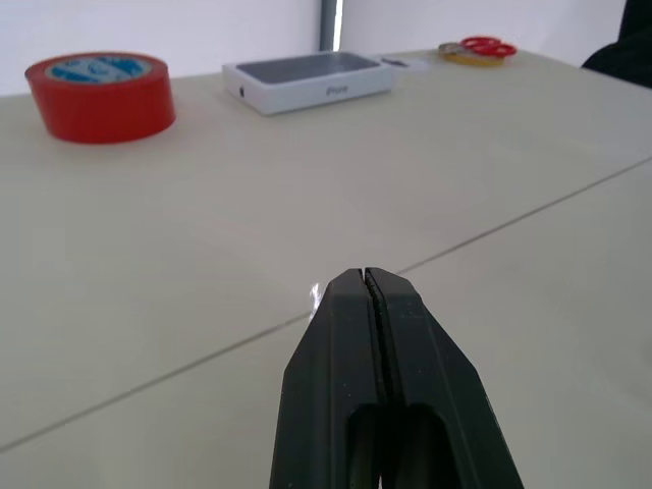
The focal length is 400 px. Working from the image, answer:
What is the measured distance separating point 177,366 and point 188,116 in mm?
309

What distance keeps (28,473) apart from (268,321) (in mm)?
110

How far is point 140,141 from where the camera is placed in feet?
1.22

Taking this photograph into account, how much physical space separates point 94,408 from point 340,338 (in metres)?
0.15

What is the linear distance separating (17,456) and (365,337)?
16.2 centimetres

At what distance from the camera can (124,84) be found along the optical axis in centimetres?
34.1

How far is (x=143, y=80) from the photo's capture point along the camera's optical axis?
35.1 centimetres

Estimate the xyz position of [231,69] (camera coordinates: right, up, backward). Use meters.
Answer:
(-0.102, 0.191, -0.434)

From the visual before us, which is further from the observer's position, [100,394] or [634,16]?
[634,16]

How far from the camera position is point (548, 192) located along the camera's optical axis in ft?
1.07

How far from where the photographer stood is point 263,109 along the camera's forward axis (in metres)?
0.41

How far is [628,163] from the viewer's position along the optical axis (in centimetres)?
37.9

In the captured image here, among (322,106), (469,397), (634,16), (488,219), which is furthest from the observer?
(634,16)

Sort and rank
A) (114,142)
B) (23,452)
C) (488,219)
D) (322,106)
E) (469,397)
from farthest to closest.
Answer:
(322,106) > (114,142) > (488,219) > (23,452) > (469,397)

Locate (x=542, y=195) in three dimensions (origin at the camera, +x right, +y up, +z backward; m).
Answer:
(0.175, 0.041, -0.323)

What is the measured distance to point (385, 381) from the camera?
6.2 cm

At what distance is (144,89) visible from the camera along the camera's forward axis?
35.4 centimetres

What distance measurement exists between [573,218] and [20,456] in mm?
350

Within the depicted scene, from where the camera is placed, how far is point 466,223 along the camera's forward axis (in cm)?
28.6

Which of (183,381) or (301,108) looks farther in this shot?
(301,108)

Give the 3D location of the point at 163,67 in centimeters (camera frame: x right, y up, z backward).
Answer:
(-15.3, 16.8, -37.6)

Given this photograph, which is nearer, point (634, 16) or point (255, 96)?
point (255, 96)

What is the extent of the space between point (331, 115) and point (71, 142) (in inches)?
9.87
